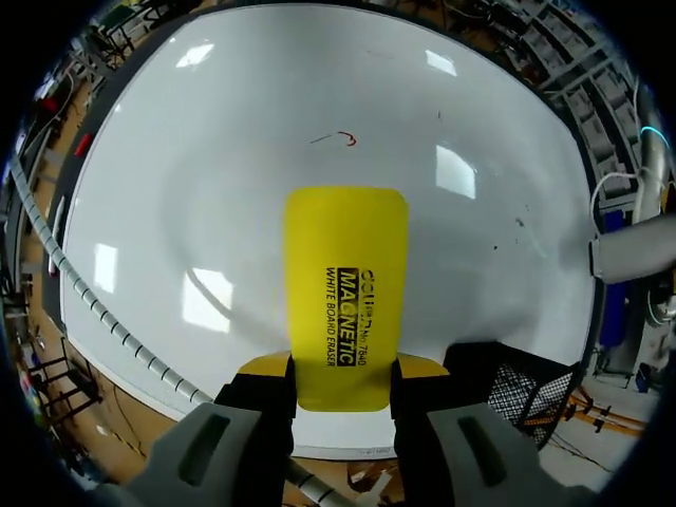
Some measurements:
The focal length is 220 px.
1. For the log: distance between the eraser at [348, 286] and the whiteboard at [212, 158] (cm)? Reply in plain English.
The Euclidean distance from the eraser at [348, 286] to the whiteboard at [212, 158] measures 15.8 cm.
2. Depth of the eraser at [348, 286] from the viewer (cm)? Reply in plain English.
The camera sees the eraser at [348, 286] at a depth of 8.3 cm.
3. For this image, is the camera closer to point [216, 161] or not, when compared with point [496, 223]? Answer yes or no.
yes
